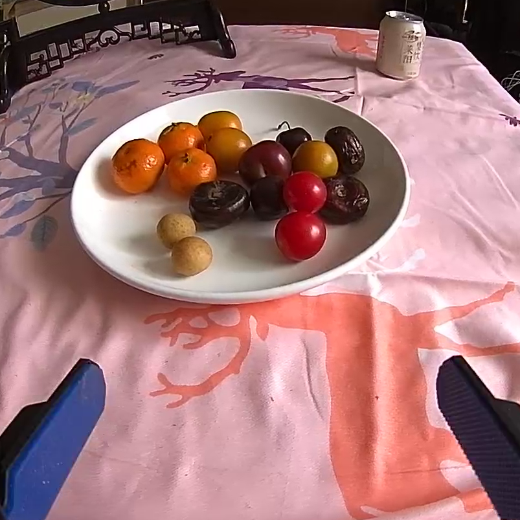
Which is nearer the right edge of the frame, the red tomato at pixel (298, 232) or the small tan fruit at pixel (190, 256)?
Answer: the red tomato
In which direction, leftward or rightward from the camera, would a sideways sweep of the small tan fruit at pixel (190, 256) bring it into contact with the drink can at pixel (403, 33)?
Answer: rightward
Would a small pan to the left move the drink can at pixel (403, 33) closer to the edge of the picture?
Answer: yes
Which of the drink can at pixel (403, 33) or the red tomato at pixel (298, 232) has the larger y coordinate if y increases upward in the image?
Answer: the drink can
